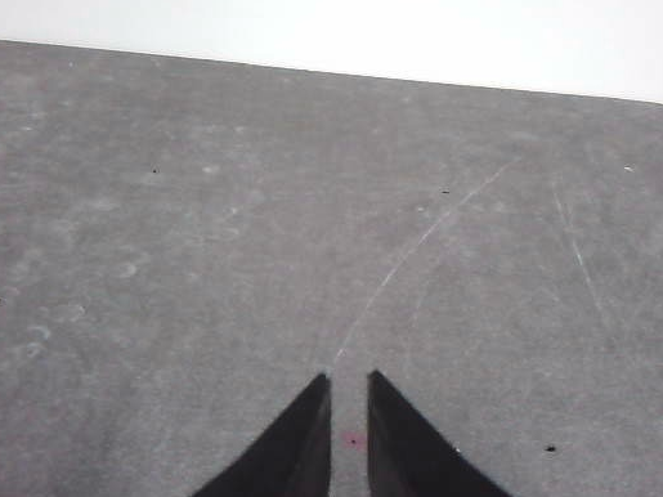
Query: please estimate depth for pixel x=551, y=299
Measure in millimetres. A rough figure will do. Return JSON.
Result: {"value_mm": 360}
Query: please estimate depth for pixel x=229, y=227
Measure in millimetres. A rough figure will do. Return JSON.
Result: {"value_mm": 388}
Query: Where along the depth axis is pixel x=536, y=169, counting from the camera? Measure in millimetres. A rough figure will do. Return JSON.
Result: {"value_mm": 525}
Query: What's the z-distance of pixel x=28, y=202 from the camera? Measure in millimetres. A rough figure will do. Return JSON.
Result: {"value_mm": 386}
Query: Distance of pixel x=229, y=227 relative to pixel x=551, y=299? Measure in millimetres. A rough figure will do. Return JSON.
Result: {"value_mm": 212}
Query: Pixel x=147, y=159 or pixel x=278, y=401, which one's closer? Return JSON.
Result: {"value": "pixel x=278, y=401"}
Query: Let me know whether pixel x=94, y=399 is farther from the camera than 160 mm. Return JSON.
Result: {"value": true}
Query: Not the pixel distance, the real one: how far is pixel x=536, y=169 from pixel x=94, y=399? Measure in millimetres. A rough figure will do. Return JSON.
Result: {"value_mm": 417}
